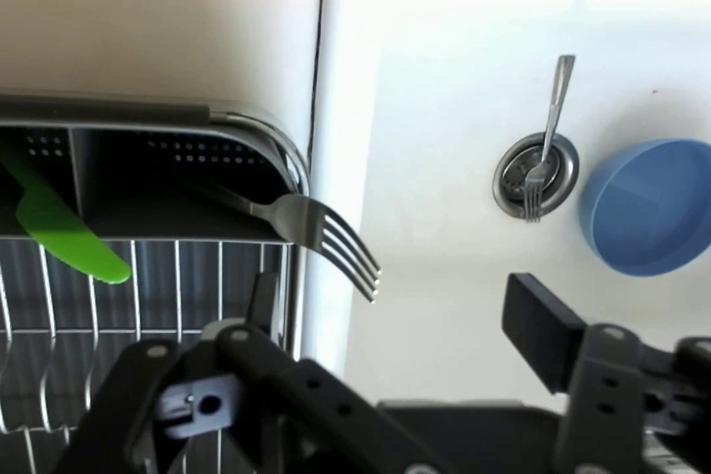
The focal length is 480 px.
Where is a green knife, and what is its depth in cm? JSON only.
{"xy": [64, 230], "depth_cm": 22.4}
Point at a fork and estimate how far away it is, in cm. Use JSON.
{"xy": [301, 220], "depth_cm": 22.3}
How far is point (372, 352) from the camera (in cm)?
66.1
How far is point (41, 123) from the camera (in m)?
0.200
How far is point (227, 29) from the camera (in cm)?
34.0
